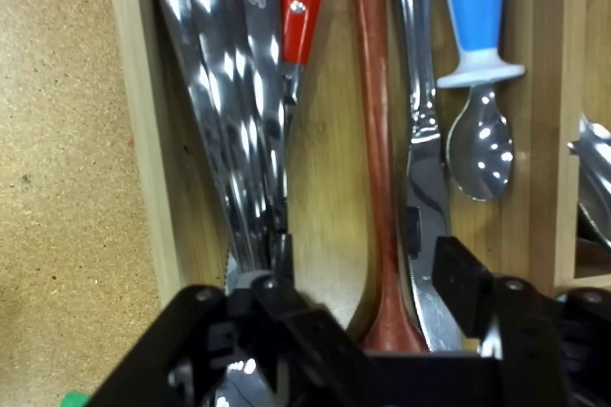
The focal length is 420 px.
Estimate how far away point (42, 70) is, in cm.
26.8
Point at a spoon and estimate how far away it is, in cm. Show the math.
Location: (480, 139)
Endpoints: (479, 85), (479, 200)
Apparent span = 200 - 85 = 115 px
Actual span ~ 4.3 cm
Depth = focal length * actual span / apparent span = 420 * 4.3 / 115 = 15.7 cm
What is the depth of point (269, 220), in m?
0.16
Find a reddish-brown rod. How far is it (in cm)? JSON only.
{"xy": [393, 334], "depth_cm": 17.1}
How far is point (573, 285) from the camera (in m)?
0.15
